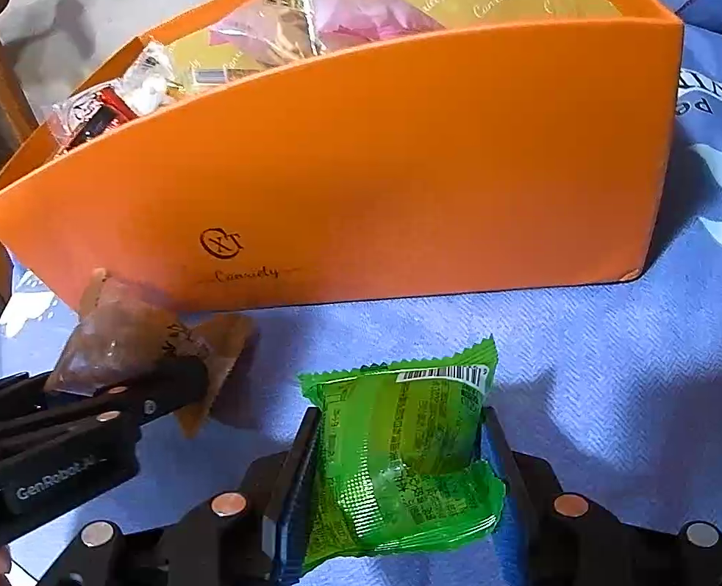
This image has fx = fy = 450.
**Question:** Checking: how far is the green snack packet located at (400,451) from my camera right now? I need it in cm.
**Answer:** 9.8 cm, roughly.

**Question:** 15 cm — is the surface at (130,573) closer than that to the camera?
**Answer:** Yes.

**Question:** Between the surface at (623,395) and the surface at (285,355), which is nearer the lens?
**Answer:** The surface at (623,395) is closest.

**Question:** How far does the camera sit from the surface at (692,31)? I need it in cm.
**Answer:** It's roughly 25.1 cm from the lens.

